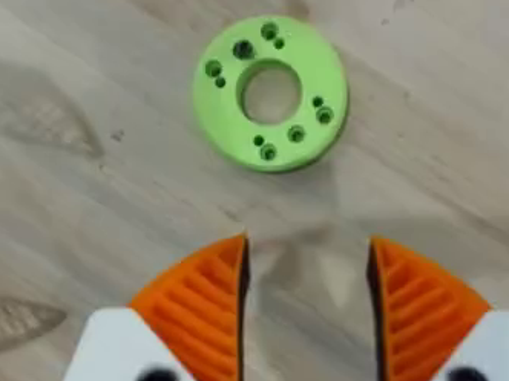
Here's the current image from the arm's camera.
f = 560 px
Jaw opening for the lime-green disc seen at <272, 40>? Measure in cm. Format: JSON
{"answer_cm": 9}
What depth does the camera see the lime-green disc seen at <272, 40> at? Measure in cm. Format: JSON
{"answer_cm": 32}
